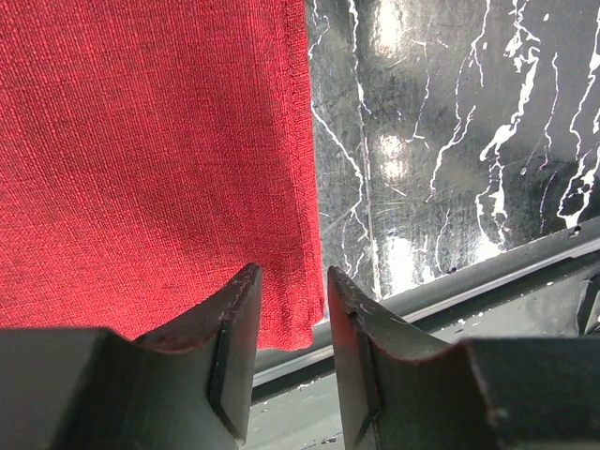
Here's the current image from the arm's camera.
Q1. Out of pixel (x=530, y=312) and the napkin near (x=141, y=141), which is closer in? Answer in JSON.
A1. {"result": "napkin near (x=141, y=141)"}

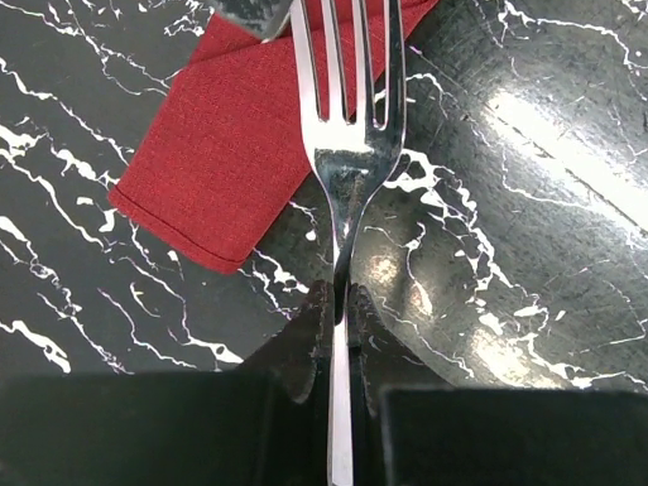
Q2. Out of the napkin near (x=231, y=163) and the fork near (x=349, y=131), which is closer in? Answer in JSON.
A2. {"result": "fork"}

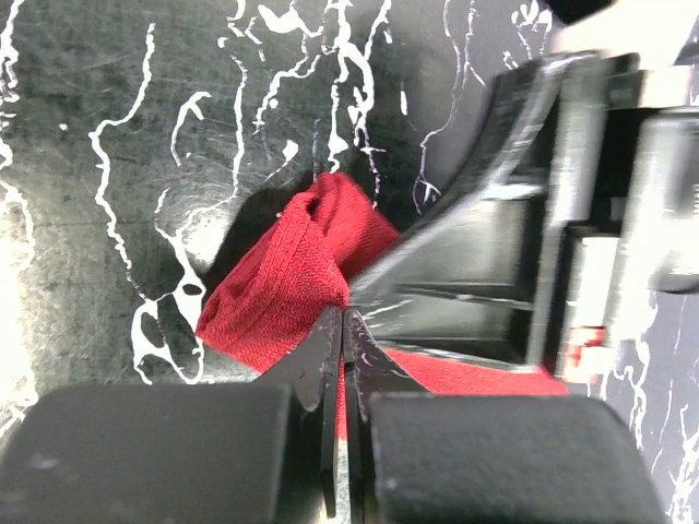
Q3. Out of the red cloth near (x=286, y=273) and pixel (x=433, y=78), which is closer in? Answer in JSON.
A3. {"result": "red cloth near (x=286, y=273)"}

